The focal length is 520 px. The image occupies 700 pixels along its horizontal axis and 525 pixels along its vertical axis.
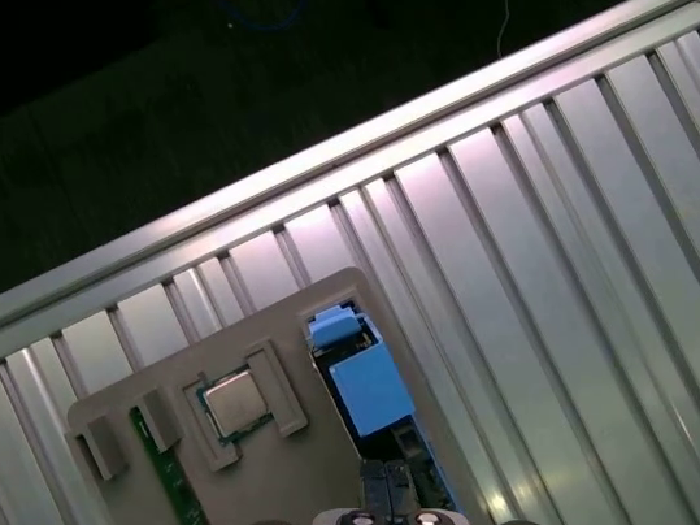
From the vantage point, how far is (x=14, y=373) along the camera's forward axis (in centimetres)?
32.2

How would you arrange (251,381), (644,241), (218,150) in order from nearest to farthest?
(251,381) < (644,241) < (218,150)

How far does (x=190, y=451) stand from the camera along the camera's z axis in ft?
1.028

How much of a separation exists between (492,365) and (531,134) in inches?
6.07

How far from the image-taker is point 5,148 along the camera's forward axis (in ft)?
3.700

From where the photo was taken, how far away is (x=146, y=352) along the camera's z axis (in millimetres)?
324

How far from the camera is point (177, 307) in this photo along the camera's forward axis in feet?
1.080

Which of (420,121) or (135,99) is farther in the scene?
(135,99)

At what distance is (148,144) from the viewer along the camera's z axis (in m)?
1.131

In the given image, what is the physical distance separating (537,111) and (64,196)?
3.573 ft

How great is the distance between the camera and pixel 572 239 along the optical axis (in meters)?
0.332

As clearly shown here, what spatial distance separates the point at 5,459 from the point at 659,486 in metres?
0.413

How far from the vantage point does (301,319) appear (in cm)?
31.9

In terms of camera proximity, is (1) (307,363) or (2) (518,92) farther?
(2) (518,92)

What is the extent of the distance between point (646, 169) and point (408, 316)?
186 mm

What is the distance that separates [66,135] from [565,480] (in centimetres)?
118.7

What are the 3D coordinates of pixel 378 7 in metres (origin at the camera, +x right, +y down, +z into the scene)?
(0.065, -0.579, 1.161)

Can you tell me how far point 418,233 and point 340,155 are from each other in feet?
0.234

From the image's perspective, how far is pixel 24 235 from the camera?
112.1 cm

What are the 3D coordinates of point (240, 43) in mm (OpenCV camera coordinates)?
(-244, -491, 1149)

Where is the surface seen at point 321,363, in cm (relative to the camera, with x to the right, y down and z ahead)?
(-1.0, 3.4, 17.4)

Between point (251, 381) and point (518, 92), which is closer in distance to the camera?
point (251, 381)

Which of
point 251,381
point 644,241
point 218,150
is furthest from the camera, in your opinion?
point 218,150
